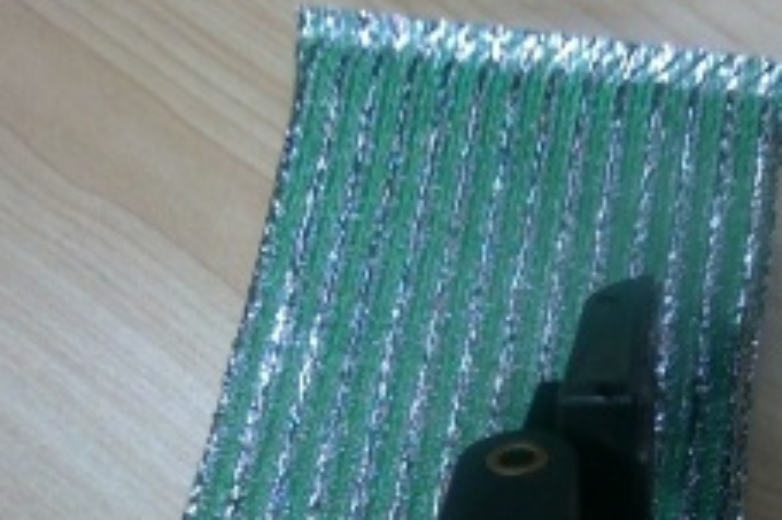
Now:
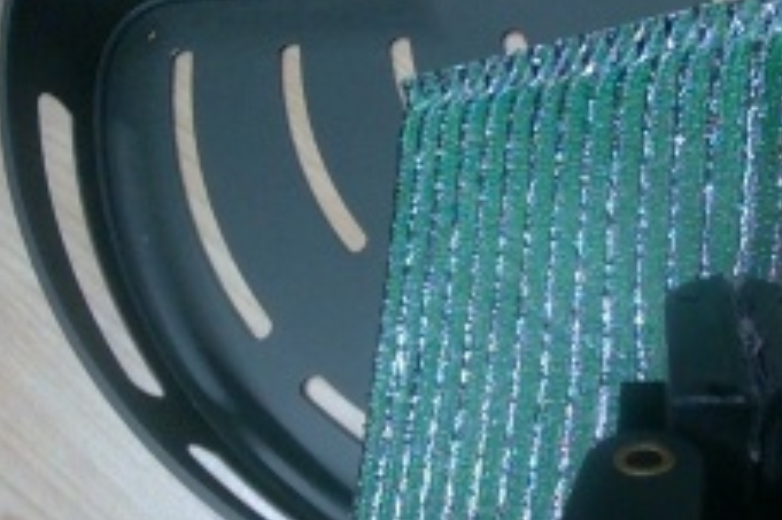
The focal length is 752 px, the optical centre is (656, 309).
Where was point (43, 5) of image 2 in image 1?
out of view
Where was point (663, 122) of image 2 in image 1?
moved
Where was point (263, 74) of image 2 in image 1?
out of view
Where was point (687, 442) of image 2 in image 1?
on the gripper
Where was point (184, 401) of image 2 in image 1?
out of view
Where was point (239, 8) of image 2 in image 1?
out of view
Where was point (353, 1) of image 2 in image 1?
out of view
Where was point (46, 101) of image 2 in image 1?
out of view
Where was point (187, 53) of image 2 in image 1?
out of view
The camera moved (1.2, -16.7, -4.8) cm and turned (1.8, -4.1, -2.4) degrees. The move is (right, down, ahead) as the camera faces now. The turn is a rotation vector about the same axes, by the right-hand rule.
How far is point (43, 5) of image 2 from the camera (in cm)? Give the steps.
Same point in image 1: out of view, so can't triangulate
Estimated depth ≈ 24.2 cm
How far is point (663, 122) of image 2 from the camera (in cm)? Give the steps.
Same point in image 1: it moved, so can't triangulate
Estimated depth ≈ 13.2 cm
